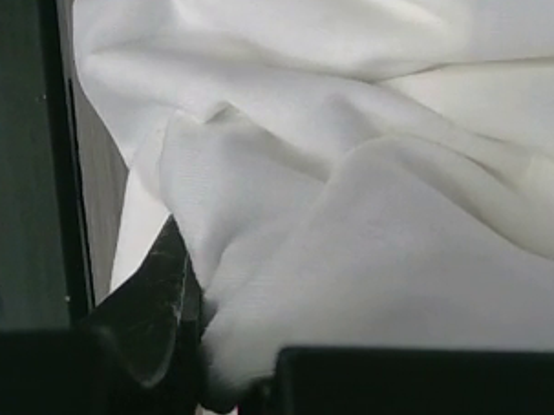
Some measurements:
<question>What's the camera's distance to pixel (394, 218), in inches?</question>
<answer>3.8 inches</answer>
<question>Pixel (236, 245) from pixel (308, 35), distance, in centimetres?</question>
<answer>4.5 centimetres</answer>
